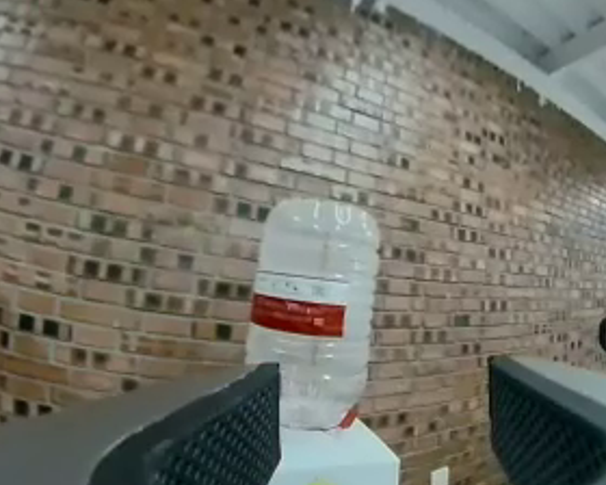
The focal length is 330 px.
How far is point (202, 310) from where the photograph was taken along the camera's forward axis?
3.140 feet

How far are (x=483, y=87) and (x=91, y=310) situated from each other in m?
1.896

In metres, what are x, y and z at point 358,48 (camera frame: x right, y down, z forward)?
(0.199, -0.797, 1.192)

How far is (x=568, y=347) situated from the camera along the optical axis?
1445 millimetres

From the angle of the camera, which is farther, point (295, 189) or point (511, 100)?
point (511, 100)

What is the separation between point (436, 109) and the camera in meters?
1.289

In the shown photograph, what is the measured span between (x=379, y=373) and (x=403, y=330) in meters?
0.176

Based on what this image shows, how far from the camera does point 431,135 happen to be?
4.151ft

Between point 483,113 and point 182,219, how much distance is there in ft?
4.724

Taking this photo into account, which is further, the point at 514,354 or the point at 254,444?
the point at 514,354

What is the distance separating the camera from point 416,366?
3.748 feet

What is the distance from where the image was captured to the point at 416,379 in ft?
3.739

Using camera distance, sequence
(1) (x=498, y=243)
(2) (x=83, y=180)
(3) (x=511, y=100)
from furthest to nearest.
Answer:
(3) (x=511, y=100) → (1) (x=498, y=243) → (2) (x=83, y=180)

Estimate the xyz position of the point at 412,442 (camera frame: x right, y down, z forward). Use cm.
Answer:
(37.4, 77.0, 110.8)

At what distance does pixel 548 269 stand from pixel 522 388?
1.852m

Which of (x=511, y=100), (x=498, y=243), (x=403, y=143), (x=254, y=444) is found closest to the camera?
(x=254, y=444)

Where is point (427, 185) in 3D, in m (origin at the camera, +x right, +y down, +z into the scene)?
(0.496, -0.229, 1.234)

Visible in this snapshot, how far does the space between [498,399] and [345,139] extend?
1140 millimetres

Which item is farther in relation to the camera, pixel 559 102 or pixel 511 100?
pixel 559 102

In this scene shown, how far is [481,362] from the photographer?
1240 mm

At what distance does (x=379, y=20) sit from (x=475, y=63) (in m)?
0.608

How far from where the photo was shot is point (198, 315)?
95.3 cm

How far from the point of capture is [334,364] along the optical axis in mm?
579
